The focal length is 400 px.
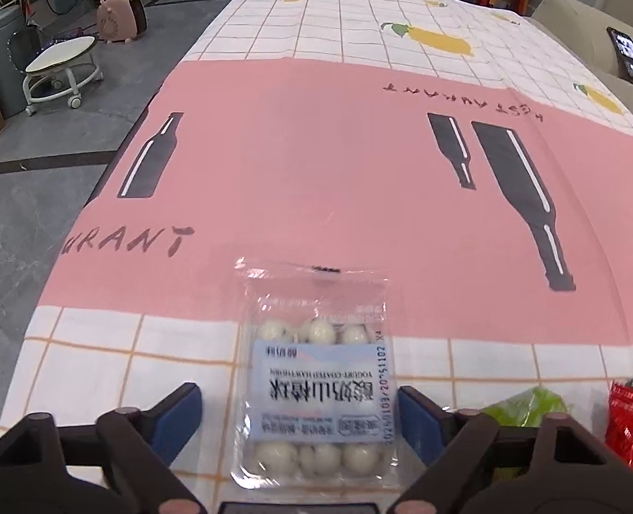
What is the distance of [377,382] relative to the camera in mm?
144

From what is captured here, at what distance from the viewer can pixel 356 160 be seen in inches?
10.34

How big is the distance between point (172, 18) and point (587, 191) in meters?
2.047

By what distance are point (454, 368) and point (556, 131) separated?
0.295m

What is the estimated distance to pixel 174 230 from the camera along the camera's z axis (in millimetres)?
214

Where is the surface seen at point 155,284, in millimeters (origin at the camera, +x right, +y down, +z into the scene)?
(-81, 13, 190)

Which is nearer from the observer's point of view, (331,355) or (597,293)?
(331,355)

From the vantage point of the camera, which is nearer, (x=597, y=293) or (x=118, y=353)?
(x=118, y=353)

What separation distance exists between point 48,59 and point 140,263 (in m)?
1.296

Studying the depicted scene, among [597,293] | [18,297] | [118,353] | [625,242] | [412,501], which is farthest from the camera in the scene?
[18,297]

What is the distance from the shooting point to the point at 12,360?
54.9 centimetres

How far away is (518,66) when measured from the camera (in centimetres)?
44.0

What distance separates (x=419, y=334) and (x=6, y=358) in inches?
28.51

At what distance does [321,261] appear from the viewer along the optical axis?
0.675ft

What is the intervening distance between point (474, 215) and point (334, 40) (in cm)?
29.2

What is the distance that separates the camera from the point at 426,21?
1.672 ft

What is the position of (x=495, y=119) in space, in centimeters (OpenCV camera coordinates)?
(16.1, -12.7, 32.5)

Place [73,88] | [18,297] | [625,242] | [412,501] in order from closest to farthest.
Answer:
[412,501]
[625,242]
[18,297]
[73,88]

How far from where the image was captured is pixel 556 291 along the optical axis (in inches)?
8.09

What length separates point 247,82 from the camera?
331 millimetres

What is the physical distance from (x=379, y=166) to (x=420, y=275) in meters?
0.089

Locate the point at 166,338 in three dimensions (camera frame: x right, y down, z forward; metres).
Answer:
(-0.069, 0.036, 0.172)

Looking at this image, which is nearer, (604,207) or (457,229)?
(457,229)
